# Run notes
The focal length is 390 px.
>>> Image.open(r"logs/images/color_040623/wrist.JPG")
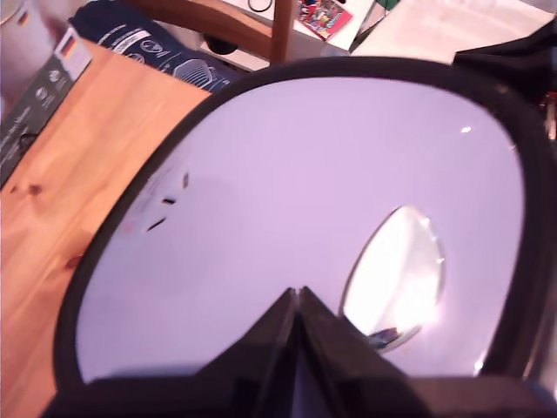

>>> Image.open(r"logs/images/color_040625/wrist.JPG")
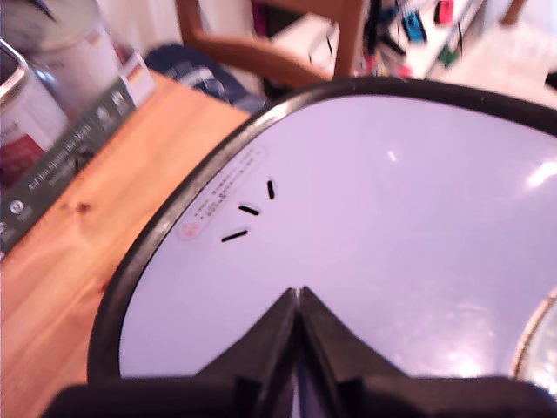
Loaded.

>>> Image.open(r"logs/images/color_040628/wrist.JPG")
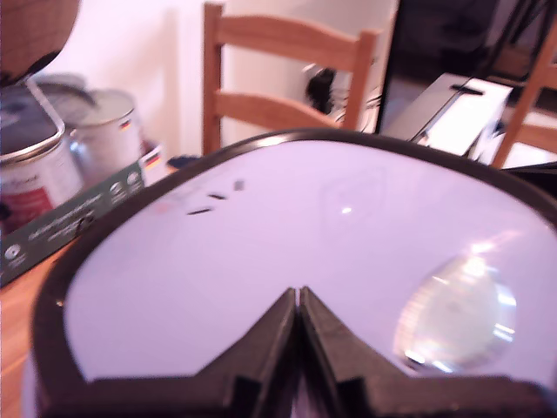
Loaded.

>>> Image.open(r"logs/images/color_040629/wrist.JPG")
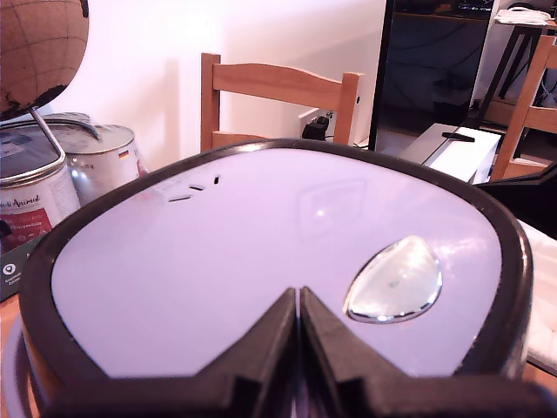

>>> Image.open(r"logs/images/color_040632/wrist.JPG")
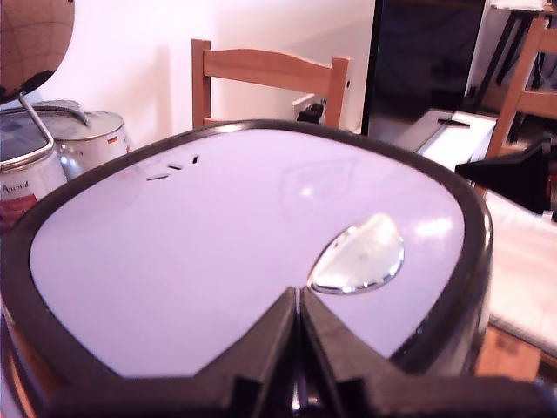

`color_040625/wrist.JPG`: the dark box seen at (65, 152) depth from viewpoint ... 42.3 cm.
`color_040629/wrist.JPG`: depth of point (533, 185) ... 34.3 cm.
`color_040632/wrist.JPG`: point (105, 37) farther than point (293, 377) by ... 56.6 cm.
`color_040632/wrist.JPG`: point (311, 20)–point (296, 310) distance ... 120.1 cm.
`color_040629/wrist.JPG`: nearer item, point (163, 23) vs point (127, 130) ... Point (127, 130).
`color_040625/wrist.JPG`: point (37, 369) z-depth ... 34.6 cm.
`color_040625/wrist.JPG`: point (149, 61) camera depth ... 63.8 cm.
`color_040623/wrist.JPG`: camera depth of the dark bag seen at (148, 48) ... 61.6 cm.
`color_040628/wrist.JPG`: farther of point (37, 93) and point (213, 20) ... Point (213, 20).
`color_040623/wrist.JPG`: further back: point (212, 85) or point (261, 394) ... Point (212, 85).
